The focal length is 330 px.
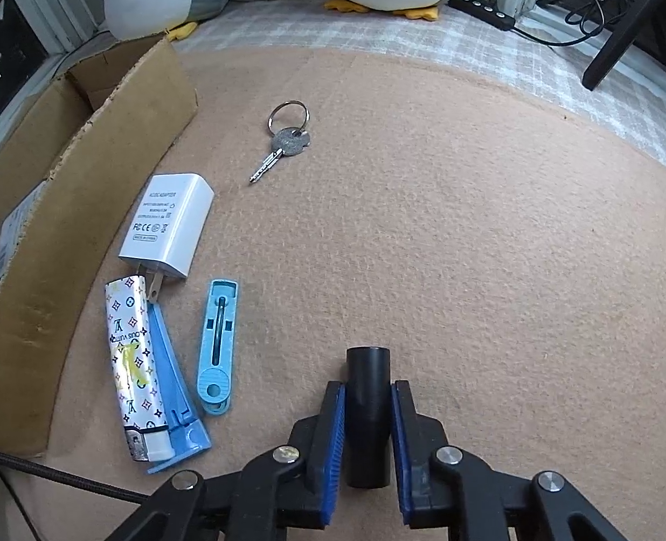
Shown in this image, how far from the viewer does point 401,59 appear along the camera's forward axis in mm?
201

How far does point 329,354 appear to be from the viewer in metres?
0.131

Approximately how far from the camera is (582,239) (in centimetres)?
13.6

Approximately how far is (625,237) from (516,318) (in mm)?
95

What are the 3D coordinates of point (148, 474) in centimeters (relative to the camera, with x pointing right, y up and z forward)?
(-9.2, -9.3, 11.9)

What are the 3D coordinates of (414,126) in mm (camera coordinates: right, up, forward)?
(44, 83, 172)

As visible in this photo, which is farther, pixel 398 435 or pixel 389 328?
pixel 389 328

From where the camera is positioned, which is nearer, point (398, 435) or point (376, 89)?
point (398, 435)

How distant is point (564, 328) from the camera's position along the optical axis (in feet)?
0.400

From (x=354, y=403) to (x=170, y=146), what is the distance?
0.192m

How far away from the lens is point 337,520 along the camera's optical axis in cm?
10.5

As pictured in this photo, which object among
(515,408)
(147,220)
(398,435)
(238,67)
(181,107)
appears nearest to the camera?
(398,435)

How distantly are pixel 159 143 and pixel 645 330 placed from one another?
0.296 m

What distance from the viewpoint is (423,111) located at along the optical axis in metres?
0.177

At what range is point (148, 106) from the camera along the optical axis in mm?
152

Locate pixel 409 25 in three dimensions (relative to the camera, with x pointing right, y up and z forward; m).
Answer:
(0.058, 0.215, 0.226)

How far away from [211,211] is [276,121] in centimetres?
6.8

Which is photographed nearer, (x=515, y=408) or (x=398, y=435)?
(x=398, y=435)

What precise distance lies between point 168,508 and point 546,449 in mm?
139

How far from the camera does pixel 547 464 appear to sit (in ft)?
0.332

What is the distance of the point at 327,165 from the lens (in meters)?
0.167

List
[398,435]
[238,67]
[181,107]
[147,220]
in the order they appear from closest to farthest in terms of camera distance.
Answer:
[398,435] → [147,220] → [181,107] → [238,67]

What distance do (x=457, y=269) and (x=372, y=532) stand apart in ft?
0.389
